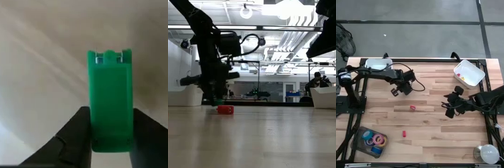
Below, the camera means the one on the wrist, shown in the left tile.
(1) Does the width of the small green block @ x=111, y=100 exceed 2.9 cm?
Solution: No.
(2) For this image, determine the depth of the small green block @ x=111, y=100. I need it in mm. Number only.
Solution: 85
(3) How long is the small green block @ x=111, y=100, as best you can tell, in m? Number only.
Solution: 0.038
